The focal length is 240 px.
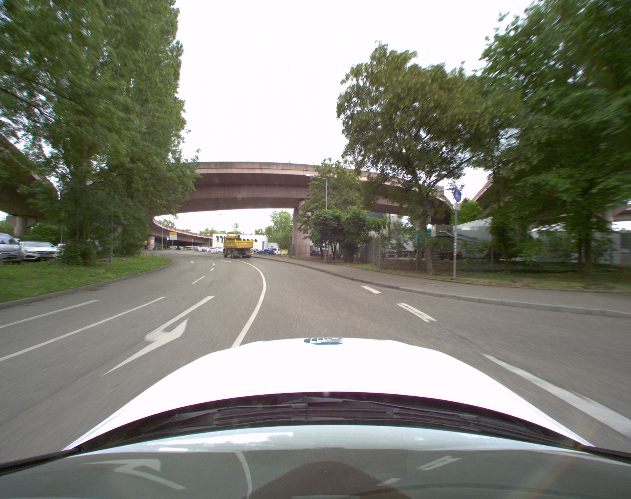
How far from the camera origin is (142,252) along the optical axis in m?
24.2

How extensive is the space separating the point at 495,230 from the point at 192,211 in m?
44.2

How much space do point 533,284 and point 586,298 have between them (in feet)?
7.73

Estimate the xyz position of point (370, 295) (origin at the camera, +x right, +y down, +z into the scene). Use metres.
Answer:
(1.65, 1.50, 7.63)

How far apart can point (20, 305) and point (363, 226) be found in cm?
2005

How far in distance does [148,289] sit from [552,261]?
25.5 metres

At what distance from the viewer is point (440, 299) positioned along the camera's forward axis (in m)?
6.86

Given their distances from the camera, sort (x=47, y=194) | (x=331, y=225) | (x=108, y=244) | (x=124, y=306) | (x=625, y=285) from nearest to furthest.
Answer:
1. (x=124, y=306)
2. (x=625, y=285)
3. (x=47, y=194)
4. (x=108, y=244)
5. (x=331, y=225)

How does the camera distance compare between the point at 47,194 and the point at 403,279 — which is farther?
the point at 47,194

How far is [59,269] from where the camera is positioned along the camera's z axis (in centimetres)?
1208

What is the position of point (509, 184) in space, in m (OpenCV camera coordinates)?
(9.26, -3.05, 11.56)

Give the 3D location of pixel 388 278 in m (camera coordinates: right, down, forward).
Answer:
(3.13, 1.37, 10.71)

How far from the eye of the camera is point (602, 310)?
17.3ft

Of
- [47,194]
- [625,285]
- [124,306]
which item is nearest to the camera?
[124,306]

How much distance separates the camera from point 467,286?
8.57m

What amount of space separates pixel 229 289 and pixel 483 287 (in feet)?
30.5

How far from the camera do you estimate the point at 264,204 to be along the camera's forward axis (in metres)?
39.9

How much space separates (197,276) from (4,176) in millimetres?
8137

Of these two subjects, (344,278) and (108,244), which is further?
(108,244)

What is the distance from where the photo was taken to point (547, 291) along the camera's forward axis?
748 centimetres

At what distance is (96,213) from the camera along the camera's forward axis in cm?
1397

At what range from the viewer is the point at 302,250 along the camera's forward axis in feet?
121

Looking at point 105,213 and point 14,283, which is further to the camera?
point 105,213
